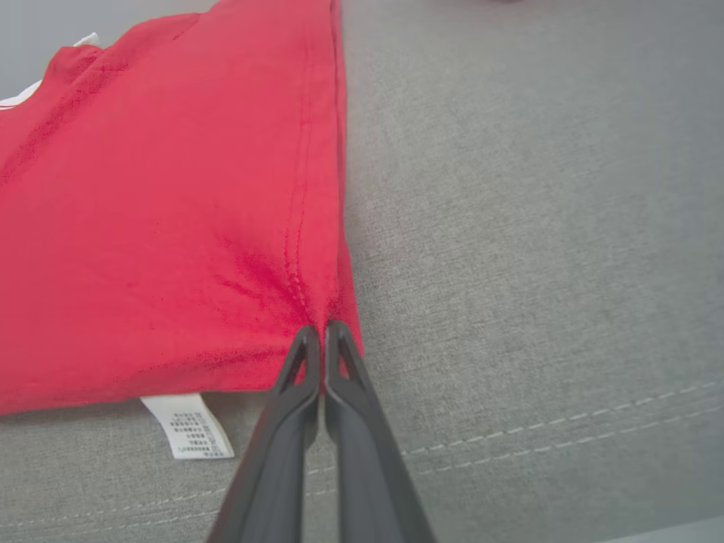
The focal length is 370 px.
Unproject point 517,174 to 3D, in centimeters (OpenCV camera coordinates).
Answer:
(5.7, -3.6, 14.9)

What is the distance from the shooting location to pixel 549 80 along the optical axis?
0.563 feet

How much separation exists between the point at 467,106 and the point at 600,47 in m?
0.06

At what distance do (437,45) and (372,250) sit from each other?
12.5cm

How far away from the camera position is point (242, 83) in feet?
0.66

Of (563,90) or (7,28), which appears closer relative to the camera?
(563,90)

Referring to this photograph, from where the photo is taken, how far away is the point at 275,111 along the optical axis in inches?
7.40

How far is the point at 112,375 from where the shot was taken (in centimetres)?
13.9

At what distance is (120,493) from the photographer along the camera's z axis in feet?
0.40

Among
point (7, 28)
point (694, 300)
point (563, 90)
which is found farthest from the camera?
point (7, 28)

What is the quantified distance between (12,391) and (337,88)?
0.21m

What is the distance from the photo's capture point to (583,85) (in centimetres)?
16.6

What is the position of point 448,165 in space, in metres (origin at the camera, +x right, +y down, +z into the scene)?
(0.034, -0.042, 0.158)

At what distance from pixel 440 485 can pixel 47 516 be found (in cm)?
14.9

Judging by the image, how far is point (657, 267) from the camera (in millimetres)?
125

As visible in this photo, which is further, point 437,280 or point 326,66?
point 326,66

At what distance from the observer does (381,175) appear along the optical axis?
163 mm
